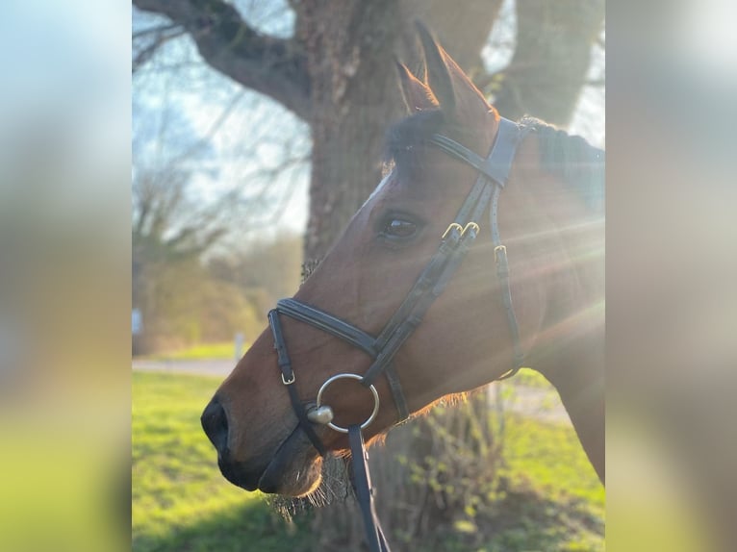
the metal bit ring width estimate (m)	0.081
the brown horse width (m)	0.648
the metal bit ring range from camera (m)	0.938
